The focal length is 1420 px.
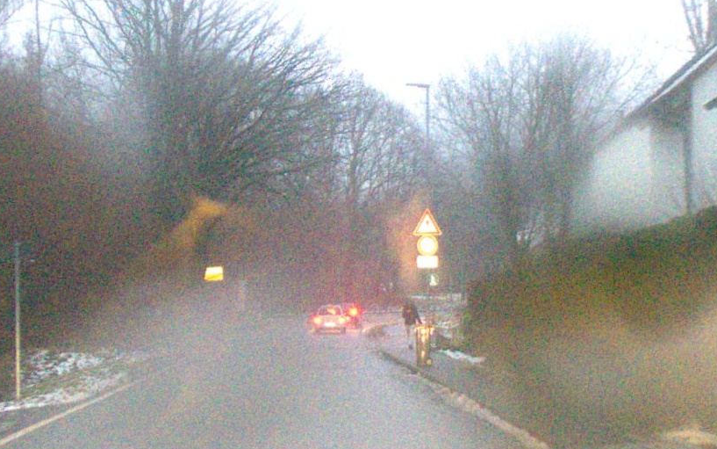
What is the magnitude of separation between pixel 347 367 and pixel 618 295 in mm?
25229

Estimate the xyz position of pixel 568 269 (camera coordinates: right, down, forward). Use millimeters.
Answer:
(3342, 681, 22518)

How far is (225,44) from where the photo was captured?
193 feet

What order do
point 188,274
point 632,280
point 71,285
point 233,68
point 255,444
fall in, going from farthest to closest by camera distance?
point 188,274, point 233,68, point 71,285, point 632,280, point 255,444

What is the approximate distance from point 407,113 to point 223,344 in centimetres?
2263

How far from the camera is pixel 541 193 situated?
47.9m

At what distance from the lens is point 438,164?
43131 millimetres

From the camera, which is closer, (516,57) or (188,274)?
(516,57)

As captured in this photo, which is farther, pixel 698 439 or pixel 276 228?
pixel 276 228

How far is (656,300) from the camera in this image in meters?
16.5

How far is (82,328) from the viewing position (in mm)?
42339

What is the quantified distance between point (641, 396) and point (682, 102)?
1118cm

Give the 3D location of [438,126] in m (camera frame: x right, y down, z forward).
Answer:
(2.42, -2.80, 43.04)

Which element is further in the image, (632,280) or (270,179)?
(270,179)

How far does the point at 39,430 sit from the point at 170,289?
47.5m

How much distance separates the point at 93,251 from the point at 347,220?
7.69 meters

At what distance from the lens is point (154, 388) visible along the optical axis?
26.3 metres

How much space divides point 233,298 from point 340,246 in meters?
25.2

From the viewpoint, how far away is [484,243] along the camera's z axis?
42906 mm

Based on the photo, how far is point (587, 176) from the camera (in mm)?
37304

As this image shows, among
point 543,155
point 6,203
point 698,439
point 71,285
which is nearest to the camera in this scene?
point 698,439

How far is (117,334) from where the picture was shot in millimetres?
48842

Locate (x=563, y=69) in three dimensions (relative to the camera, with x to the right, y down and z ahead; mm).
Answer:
(6584, -4699, 45563)
